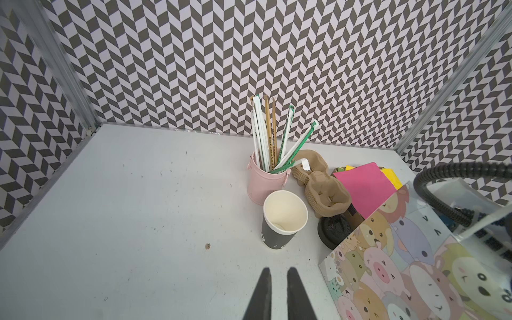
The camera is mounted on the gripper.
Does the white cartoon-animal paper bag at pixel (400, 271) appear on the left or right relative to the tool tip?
Right, I think.
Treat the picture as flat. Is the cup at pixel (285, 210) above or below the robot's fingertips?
The cup at pixel (285, 210) appears above the robot's fingertips in the picture.
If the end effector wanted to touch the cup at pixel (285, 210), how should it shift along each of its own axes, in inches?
Measured from the fingertips in the gripper's frame, the cup at pixel (285, 210) lies 1.0 in to the right, 5.9 in down and 9.9 in forward.
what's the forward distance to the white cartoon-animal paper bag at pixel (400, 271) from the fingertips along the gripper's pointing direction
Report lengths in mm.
Something like 92 mm.
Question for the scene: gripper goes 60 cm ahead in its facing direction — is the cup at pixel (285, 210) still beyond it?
no
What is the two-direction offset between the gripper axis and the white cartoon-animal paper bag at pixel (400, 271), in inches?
To center the white cartoon-animal paper bag at pixel (400, 271) on the tool axis, the gripper moves 6.5 in to the right and 4.7 in down.
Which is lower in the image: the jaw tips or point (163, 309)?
Point (163, 309) is lower in the image.
